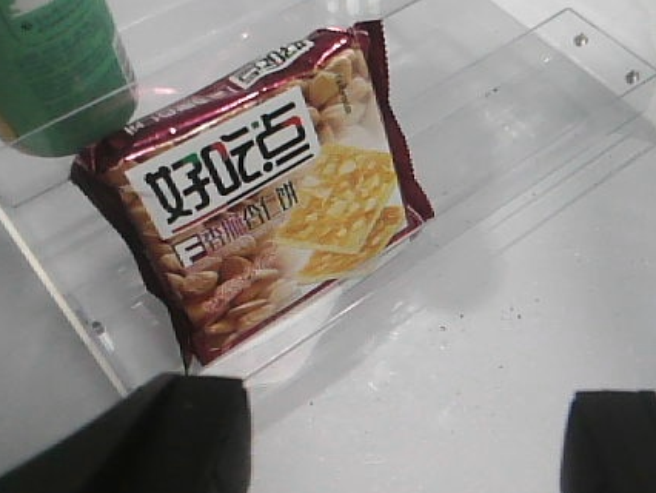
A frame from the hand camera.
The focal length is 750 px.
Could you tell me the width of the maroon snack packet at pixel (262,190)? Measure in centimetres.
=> around 13.4 cm
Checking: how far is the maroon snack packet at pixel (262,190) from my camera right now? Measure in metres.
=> around 0.329 m
